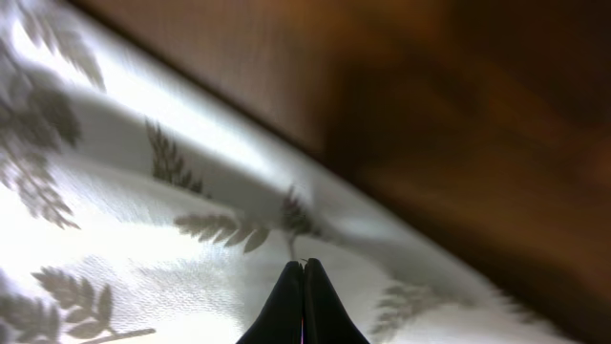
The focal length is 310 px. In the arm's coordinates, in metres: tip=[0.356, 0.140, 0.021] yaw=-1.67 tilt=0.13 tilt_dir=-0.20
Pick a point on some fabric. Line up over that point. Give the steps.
Fabric: at (164, 204)
Spot straight below the gripper: (301, 242)
Offset right in the image ≈ -0.051 m
Offset up in the image ≈ 0.015 m
Image right, in the arm's axes = (cos(yaw), sin(yaw)) = (cos(-1.67), sin(-1.67)) = (-0.099, -0.995)
Image up, in the arm's axes = (-sin(yaw), cos(yaw)) = (0.995, -0.099)
Move = offset right · image right + offset up · image up = -0.051 · (-0.099, -0.995) + 0.015 · (0.995, -0.099) = (0.020, 0.049) m
Target = tip + move = (0.356, 0.140) + (0.020, 0.049) = (0.376, 0.189) m
Length of the move = √(0.020² + 0.049²) = 0.053 m
Lined up already (within 0.02 m)? 0.053 ≥ 0.02, so no
